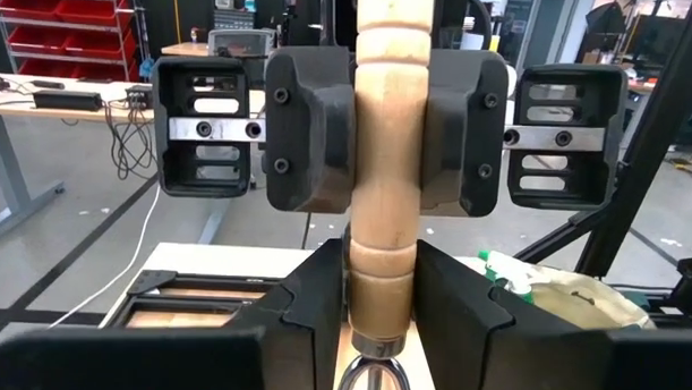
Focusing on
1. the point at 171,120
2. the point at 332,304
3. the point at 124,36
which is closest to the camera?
the point at 332,304

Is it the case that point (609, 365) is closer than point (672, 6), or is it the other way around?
point (609, 365)

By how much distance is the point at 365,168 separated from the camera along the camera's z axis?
0.286 feet

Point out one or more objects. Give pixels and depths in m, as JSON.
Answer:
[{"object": "wooden tool handle", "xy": [385, 168], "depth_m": 0.086}]

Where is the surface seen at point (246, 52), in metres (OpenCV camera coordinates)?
(-0.685, -0.976, 2.505)

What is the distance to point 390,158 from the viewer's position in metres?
0.085

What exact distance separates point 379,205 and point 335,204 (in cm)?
1.6

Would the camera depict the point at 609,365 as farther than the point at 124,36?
No

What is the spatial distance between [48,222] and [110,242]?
49.4 cm

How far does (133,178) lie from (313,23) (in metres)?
2.343

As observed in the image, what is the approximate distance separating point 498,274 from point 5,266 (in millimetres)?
2379

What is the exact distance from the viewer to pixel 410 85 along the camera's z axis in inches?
3.21

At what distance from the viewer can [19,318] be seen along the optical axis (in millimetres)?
1570

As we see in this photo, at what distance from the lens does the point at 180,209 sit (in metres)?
2.479

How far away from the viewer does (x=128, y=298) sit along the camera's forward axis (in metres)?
0.577

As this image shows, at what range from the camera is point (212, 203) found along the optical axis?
101.06 inches

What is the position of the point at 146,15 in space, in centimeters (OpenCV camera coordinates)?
(-218.1, -196.3, 395.8)

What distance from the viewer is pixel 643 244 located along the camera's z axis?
2.584 metres
